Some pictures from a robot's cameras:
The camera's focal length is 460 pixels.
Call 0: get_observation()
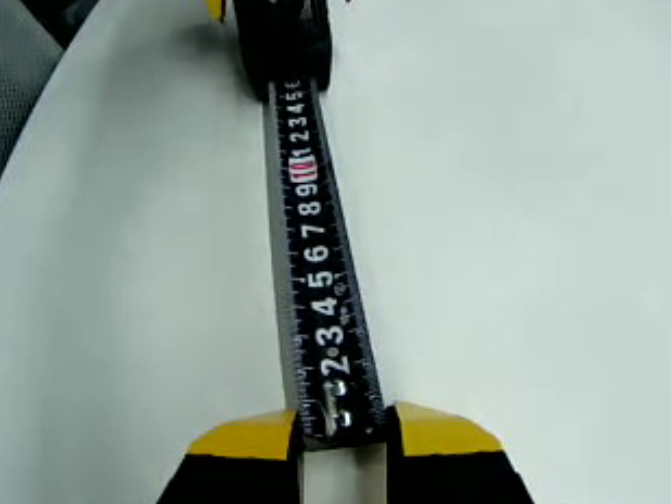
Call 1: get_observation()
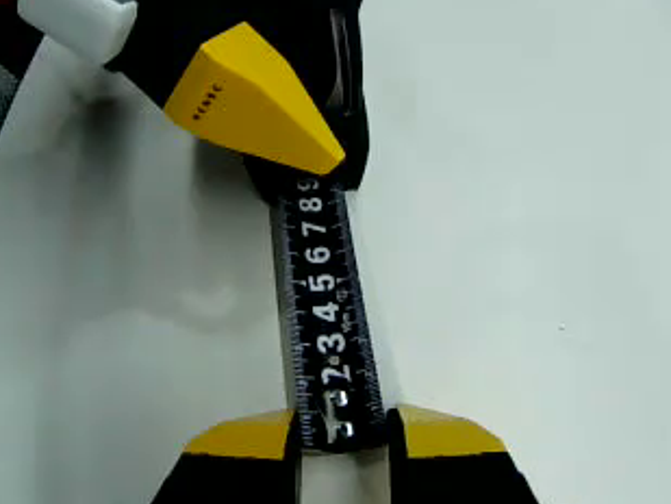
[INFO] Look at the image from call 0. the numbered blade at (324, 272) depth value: 0.151 m
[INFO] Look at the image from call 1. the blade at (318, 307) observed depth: 0.136 m
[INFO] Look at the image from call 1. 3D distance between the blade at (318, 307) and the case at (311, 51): 0.075 m
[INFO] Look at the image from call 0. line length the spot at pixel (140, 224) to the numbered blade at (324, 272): 0.084 m
